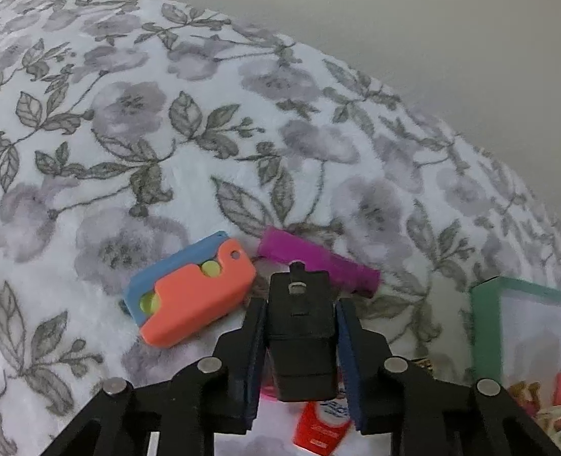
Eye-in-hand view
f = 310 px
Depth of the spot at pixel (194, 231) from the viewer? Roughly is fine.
18 cm
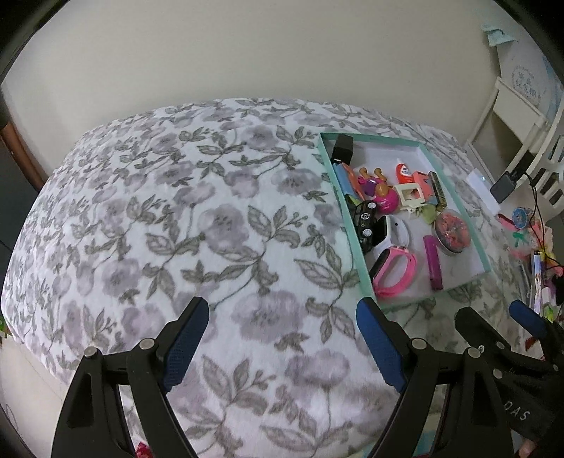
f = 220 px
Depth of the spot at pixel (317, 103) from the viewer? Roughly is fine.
44 cm
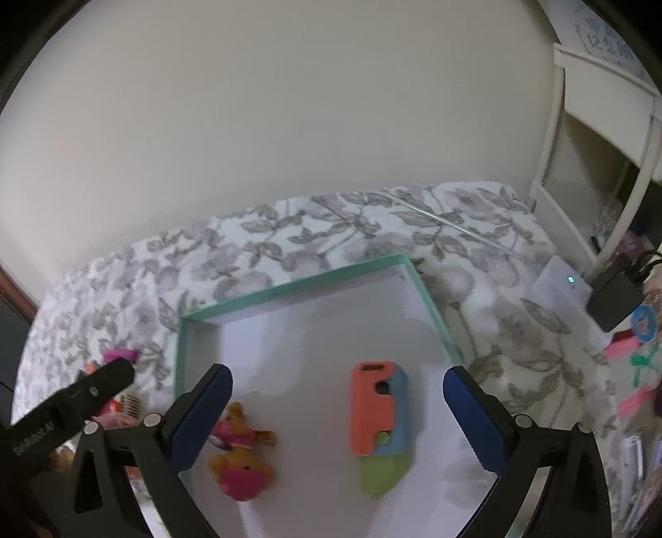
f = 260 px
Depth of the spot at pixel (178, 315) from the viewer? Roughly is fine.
26 cm
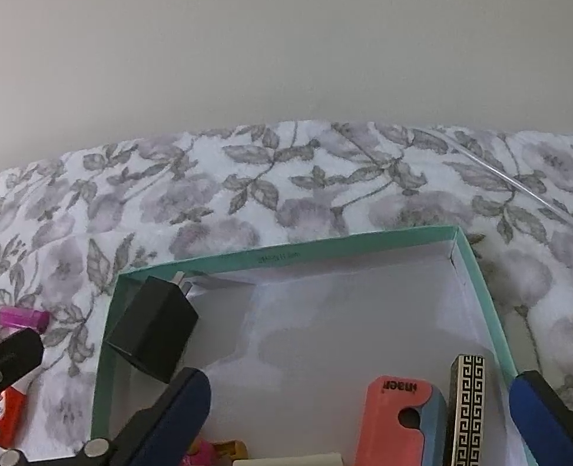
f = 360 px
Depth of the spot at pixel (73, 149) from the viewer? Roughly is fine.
46 cm
